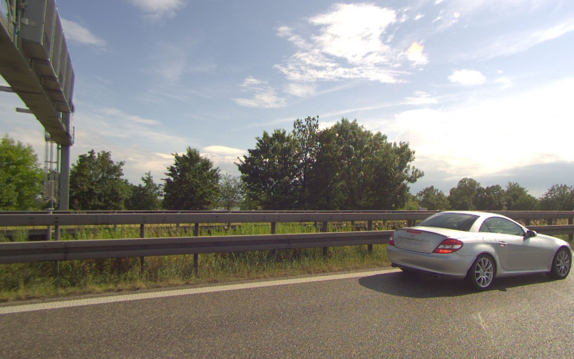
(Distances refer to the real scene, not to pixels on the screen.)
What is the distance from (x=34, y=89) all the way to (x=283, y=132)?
79.0 feet

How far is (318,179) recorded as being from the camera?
3558 centimetres

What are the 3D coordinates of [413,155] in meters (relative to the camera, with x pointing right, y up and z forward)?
(14.91, 2.76, 42.16)

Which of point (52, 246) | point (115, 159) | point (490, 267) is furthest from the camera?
point (115, 159)

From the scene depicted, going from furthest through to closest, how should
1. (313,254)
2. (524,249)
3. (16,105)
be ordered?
(16,105), (313,254), (524,249)

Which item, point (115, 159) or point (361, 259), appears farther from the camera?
point (115, 159)

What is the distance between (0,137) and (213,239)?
38.1m

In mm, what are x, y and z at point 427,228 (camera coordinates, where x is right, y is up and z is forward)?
(2358, -795, 5949)

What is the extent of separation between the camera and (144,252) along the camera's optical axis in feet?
20.2

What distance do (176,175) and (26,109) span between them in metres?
23.8

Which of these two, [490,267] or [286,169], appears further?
[286,169]

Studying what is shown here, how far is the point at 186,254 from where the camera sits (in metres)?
7.29

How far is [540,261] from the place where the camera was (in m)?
6.79

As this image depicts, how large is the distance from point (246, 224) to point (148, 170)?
74486 mm

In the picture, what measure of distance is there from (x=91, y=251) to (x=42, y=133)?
2137 centimetres

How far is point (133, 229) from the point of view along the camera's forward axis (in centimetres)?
706

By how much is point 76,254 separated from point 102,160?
3819 centimetres

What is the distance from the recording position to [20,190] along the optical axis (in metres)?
35.3

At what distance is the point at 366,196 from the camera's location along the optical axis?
45.1m

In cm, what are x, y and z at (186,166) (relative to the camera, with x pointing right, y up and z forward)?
(-1120, 140, 3969)

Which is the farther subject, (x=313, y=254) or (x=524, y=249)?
(x=313, y=254)

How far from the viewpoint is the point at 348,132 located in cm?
3624

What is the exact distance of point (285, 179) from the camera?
108ft
